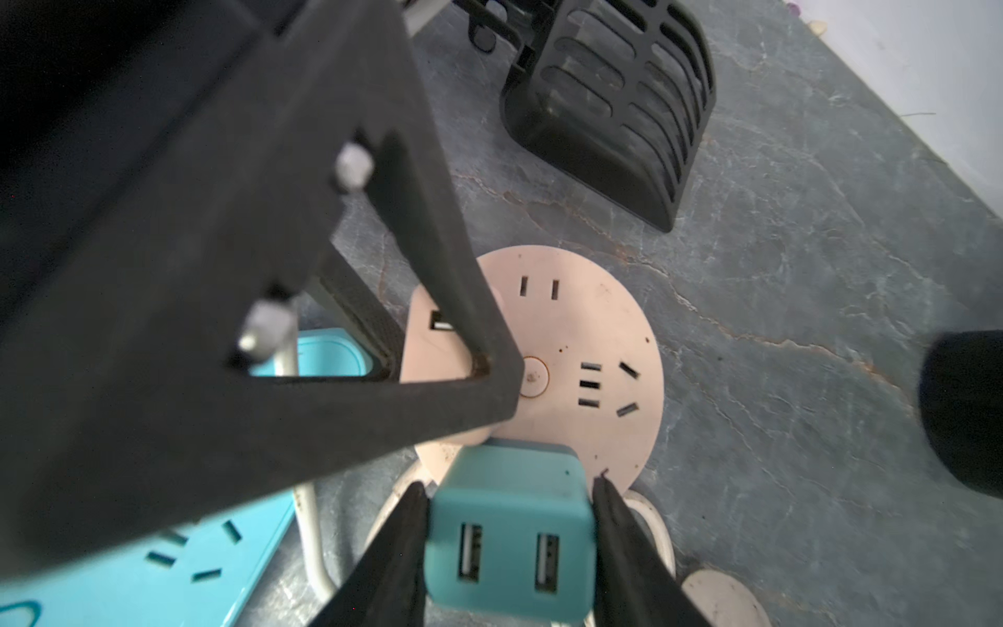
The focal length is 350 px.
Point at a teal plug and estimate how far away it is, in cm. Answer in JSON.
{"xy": [509, 505], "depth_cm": 8.2}
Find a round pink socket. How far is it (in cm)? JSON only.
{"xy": [591, 325], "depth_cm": 12.9}
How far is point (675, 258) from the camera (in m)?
0.196
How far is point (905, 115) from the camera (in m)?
0.219
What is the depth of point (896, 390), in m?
0.212
